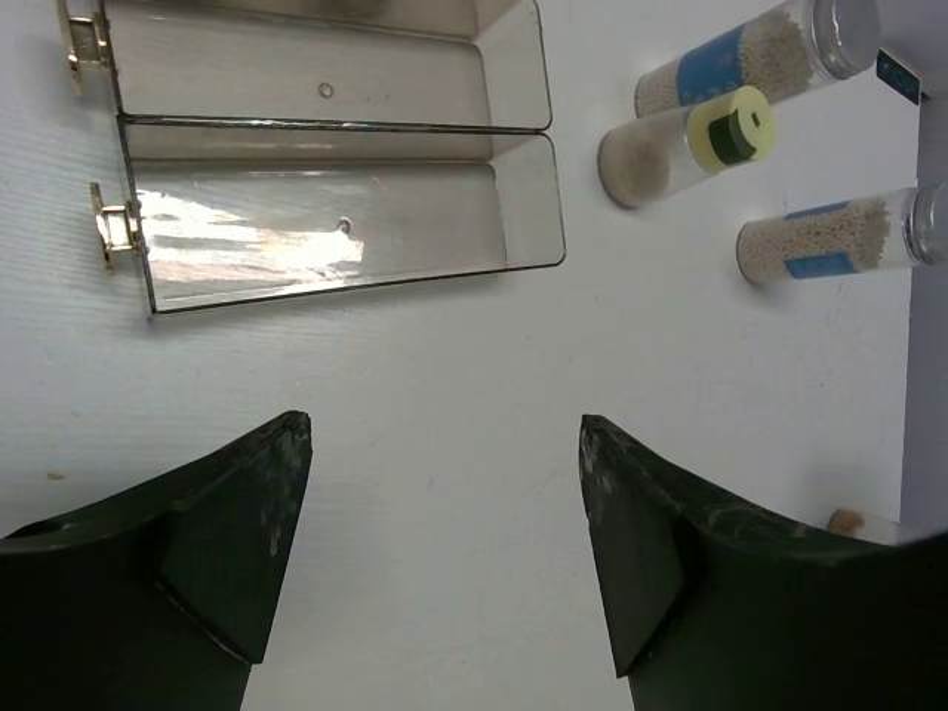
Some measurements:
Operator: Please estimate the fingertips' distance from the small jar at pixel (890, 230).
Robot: My estimate: 43.6cm.
